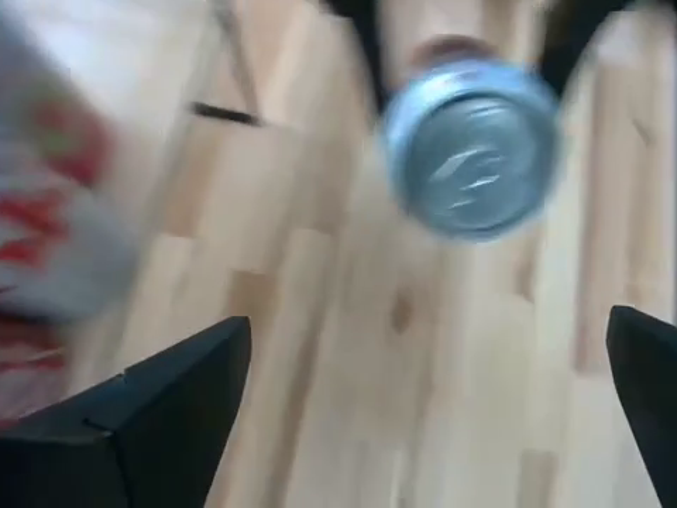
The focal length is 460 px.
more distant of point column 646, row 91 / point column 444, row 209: point column 646, row 91
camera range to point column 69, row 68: 45.6 cm
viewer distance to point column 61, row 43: 46.4 cm
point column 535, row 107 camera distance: 13.7 cm
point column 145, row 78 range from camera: 45.6 cm
